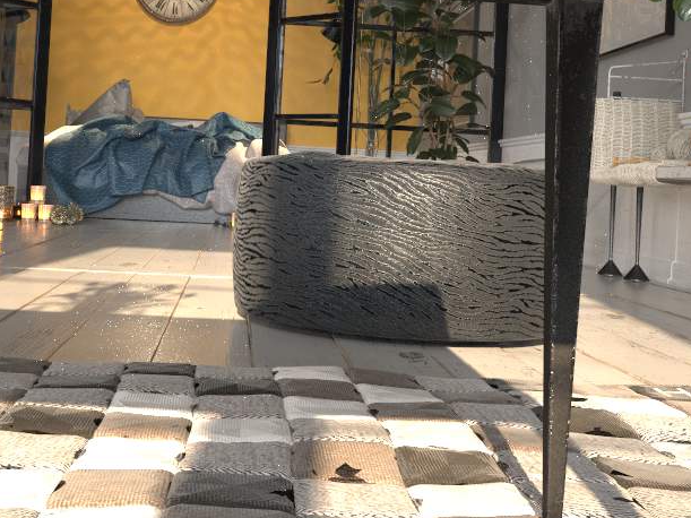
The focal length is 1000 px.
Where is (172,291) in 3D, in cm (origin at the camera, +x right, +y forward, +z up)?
(-43, 251, -8)

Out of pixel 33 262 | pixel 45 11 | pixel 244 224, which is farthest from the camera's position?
pixel 45 11

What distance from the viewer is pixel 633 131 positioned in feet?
11.4

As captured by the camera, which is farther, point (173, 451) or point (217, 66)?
point (217, 66)

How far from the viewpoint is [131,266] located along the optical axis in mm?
3111

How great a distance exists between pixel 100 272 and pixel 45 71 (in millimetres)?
3050

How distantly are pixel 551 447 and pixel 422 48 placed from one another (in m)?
4.54

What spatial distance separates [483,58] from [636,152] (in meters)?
2.50

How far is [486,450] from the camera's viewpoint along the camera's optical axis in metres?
1.09

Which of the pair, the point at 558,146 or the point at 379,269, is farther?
the point at 379,269

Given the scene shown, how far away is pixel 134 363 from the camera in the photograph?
1420 mm

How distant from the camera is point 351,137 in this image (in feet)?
17.6

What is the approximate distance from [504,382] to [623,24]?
115 inches

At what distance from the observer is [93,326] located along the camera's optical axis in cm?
187

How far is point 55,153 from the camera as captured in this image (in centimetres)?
604

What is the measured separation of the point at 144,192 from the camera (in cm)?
608

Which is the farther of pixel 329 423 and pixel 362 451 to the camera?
pixel 329 423

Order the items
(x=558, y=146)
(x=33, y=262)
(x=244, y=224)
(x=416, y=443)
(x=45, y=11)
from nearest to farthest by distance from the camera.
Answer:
(x=558, y=146), (x=416, y=443), (x=244, y=224), (x=33, y=262), (x=45, y=11)

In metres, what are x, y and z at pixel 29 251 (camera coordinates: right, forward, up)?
(-1.10, 3.45, 0.02)

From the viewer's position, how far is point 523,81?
5494mm

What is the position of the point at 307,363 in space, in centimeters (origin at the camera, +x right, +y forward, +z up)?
(-6, 163, -17)

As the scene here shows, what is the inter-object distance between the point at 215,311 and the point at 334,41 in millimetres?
3477

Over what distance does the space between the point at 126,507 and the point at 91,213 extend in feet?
18.2
